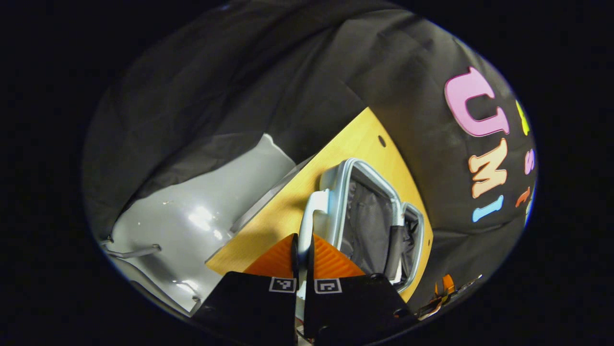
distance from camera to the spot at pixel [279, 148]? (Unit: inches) 42.8 inches
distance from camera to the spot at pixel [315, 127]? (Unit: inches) 31.3 inches
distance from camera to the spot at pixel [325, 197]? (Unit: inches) 7.3 inches
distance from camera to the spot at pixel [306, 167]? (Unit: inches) 10.5 inches
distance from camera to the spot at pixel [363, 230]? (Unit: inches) 9.7 inches
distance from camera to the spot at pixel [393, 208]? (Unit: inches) 12.1 inches
